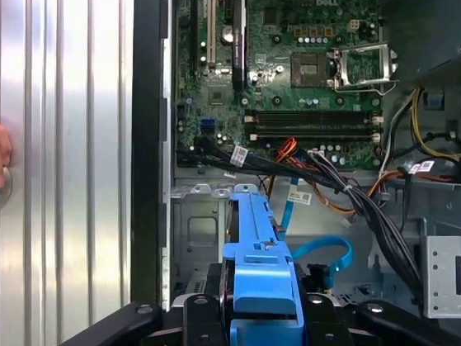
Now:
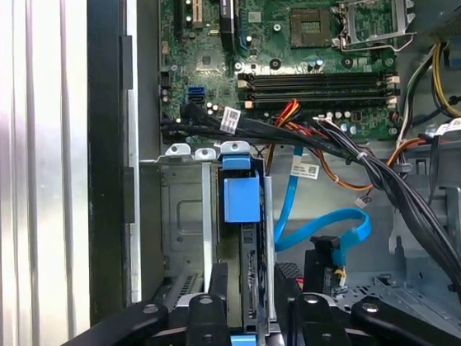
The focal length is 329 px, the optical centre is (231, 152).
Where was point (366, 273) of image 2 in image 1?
[349, 284]
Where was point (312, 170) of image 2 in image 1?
[305, 197]
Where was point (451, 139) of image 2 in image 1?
[422, 177]
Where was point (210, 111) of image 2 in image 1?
[220, 141]
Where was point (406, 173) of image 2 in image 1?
[386, 201]
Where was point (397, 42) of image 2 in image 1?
[382, 86]
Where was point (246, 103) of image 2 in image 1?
[251, 136]
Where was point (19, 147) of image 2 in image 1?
[48, 164]
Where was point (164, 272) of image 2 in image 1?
[175, 278]
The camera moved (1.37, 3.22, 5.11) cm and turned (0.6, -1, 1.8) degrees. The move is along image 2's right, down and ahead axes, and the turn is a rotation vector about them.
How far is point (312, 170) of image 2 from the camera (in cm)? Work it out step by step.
In image 1: (305, 197)
Lens distortion: small
Corrected for the turn = (305, 197) rotated by (-0.6, 1, -1.8) degrees = (313, 198)
Shift in y = 198 − 170 = 28 px
Pixels from centre = 198 − 152 = 46 px
Depth = (focal length × move down − pixels from centre × move ahead) ÷ shift = (329 × 3.22 − 46 × 5.11) ÷ 28 = (1059.38 − 235.06) ÷ 28 = 824.32 ÷ 28 = 29.4 cm
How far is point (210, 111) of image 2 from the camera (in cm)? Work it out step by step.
In image 1: (220, 141)
Lens distortion: small
Corrected for the turn = (220, 141) rotated by (-0.6, 1, -1.8) degrees = (225, 145)
Shift in y = 145 − 111 = 34 px
Pixels from centre = 145 − 152 = -7 px
Depth = (focal length × move down − pixels from centre × move ahead) ÷ shift = (329 × 3.22 − (-7) × 5.11) ÷ 34 = (1059.38 − (-35.77)) ÷ 34 = 1095.15 ÷ 34 = 32.2 cm
